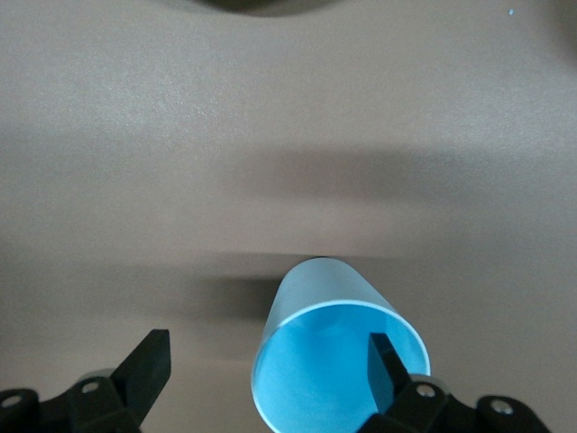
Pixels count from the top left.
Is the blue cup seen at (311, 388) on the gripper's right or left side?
right
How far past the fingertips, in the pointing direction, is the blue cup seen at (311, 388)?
about 2.0cm
